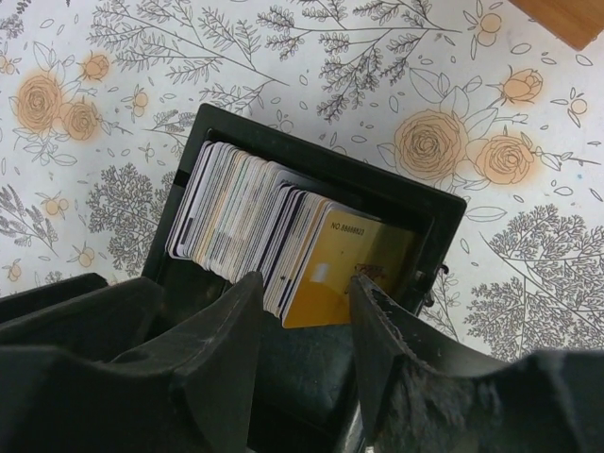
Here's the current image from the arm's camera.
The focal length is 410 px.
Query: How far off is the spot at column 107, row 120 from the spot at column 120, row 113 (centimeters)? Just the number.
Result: 1.2
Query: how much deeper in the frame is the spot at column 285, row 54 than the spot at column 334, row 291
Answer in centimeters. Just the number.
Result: 6.4
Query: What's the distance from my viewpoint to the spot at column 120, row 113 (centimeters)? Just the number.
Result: 28.0
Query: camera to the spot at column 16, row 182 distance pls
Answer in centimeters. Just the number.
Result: 30.7
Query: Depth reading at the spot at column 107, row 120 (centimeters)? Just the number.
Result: 28.3
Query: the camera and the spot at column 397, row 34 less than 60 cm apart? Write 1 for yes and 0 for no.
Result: 1
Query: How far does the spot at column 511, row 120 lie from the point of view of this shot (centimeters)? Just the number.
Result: 21.5
